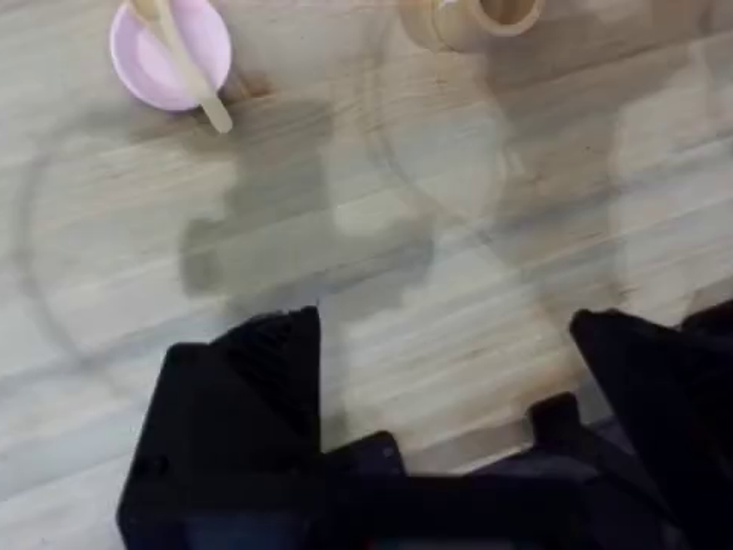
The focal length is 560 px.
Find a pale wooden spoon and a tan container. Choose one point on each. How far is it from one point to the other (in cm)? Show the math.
Pale wooden spoon: pixel (188, 67), depth ~ 37.1 cm
Tan container: pixel (472, 22), depth ~ 37.5 cm
Difference in the image plane ~ 19.3 cm
Depth difference = 37.5 - 37.1 = 0.4 cm
Distance = sqrt(difference in the image plane**2 + depth difference**2) = sqrt(19.3**2 + 0.4**2) = 19.3 cm
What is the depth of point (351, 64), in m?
0.413
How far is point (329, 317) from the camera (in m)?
0.446
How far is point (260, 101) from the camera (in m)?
0.404
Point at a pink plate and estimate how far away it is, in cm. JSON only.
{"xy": [139, 55], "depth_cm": 37.5}
